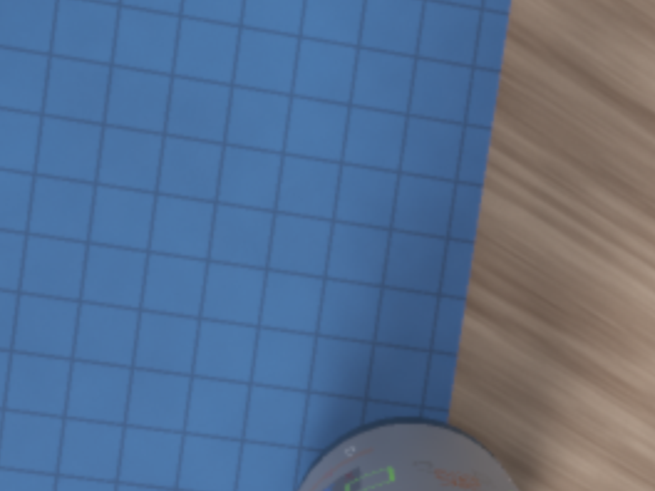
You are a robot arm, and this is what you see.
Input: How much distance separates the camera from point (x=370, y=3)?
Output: ~35.6 centimeters
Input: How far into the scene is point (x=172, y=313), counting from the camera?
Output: ~35.7 centimeters
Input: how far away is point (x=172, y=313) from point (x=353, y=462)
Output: ~8.0 centimeters
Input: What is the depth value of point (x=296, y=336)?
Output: ~35.7 centimeters
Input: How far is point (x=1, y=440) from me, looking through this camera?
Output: ~35.8 centimeters
